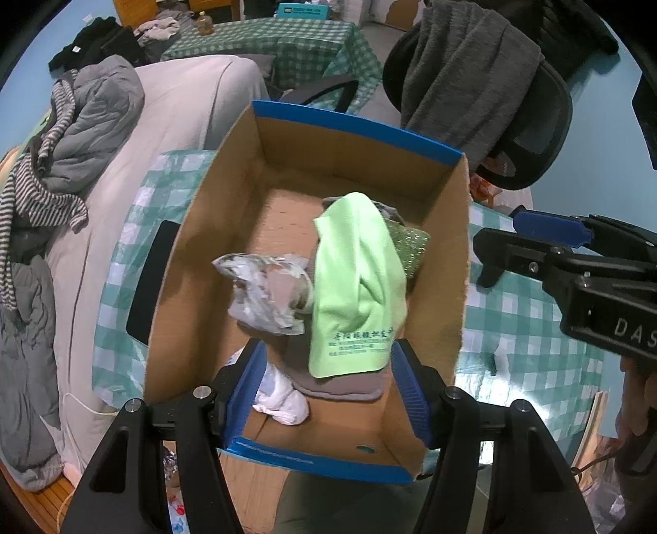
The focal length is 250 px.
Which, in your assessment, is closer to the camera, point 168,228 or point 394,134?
point 394,134

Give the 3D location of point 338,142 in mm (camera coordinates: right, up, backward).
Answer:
(12, 145, -244)

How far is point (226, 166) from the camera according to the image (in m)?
0.211

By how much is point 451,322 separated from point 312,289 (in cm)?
12.1

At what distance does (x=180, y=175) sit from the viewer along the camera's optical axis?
0.300 metres

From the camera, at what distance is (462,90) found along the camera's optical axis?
386mm

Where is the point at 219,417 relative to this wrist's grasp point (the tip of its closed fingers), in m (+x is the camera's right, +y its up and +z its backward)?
(-0.034, -0.010, 0.064)

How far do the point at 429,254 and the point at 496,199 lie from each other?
3.163 ft

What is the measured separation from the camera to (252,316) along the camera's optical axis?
0.508 ft

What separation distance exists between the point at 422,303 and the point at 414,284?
39mm

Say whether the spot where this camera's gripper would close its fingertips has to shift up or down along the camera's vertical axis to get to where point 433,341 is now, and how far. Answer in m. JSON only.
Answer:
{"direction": "down", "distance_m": 0.022}

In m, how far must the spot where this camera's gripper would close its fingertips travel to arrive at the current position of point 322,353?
0.110

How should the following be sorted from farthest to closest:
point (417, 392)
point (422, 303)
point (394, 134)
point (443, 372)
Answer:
1. point (422, 303)
2. point (394, 134)
3. point (443, 372)
4. point (417, 392)

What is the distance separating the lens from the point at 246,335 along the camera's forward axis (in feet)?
0.872

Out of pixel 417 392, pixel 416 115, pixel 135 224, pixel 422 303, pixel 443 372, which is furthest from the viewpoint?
pixel 416 115

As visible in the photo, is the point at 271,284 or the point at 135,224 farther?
the point at 135,224

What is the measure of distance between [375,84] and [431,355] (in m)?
1.689

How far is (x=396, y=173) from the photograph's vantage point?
270mm

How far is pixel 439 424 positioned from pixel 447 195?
0.233 meters

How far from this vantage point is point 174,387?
191 millimetres

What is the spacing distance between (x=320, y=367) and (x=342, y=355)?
0.025 m

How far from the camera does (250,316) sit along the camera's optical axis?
6.15 inches

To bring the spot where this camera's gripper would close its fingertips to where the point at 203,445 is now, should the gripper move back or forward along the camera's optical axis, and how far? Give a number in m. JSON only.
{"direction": "back", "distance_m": 0.078}

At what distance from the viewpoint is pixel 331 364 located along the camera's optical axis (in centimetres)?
23.7

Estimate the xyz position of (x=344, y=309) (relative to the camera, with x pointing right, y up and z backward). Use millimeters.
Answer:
(15, -30, -227)

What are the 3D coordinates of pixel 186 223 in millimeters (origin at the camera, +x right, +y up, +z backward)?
(-113, 43, -177)

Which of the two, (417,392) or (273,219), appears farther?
(273,219)
